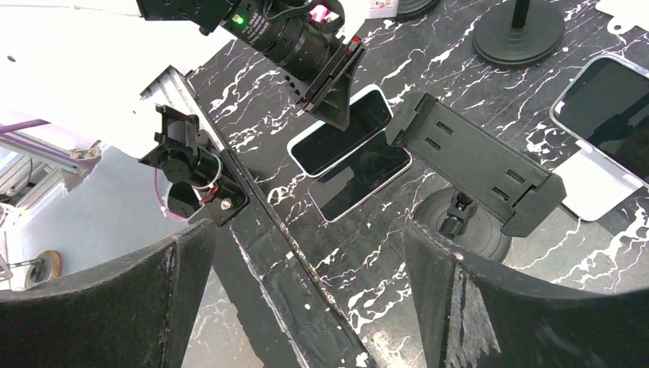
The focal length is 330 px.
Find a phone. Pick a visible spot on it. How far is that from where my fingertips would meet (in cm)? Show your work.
Where the fingertips would meet: at (307, 226), depth ≈ 14.9 cm
Phone: at (377, 162), depth ≈ 46.6 cm
Ahead = object depth - fingertip depth = 46.6 - 14.9 = 31.7 cm
Right of the fingertips ≈ 8.1 cm
Down from the fingertips ≈ -5.2 cm
Distance = √(ahead² + right² + down²) = √(31.7² + 8.1² + (-5.2)²) = 33.1 cm
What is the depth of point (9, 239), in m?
0.747
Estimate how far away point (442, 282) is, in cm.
10.1
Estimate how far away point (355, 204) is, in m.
0.459
